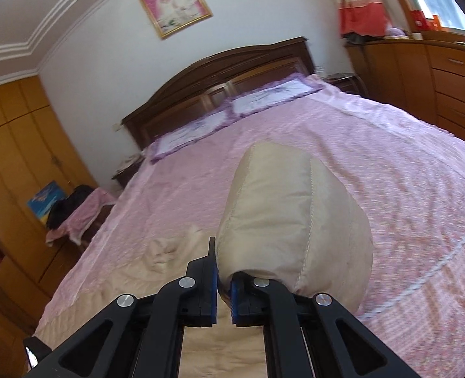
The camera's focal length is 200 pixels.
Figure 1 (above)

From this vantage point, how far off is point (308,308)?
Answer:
roughly 0.06 meters
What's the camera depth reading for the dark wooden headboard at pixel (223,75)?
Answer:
roughly 1.72 meters
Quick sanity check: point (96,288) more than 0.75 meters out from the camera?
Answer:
nope
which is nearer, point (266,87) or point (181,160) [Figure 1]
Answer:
point (181,160)
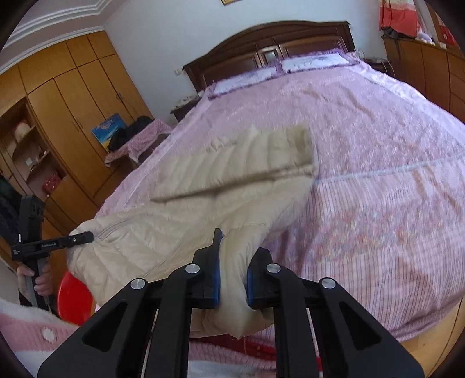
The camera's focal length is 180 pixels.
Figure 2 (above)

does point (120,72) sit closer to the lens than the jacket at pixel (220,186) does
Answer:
nope
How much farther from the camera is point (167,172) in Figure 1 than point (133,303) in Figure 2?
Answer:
1.08 meters
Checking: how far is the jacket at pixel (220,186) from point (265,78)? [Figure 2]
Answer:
roughly 1.41 meters
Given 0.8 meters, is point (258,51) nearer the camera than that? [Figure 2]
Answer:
nope
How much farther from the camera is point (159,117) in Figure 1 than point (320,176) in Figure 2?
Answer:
1.54 meters
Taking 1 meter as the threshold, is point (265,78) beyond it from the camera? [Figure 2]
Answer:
yep
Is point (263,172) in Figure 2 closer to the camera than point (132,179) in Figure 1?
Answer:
yep
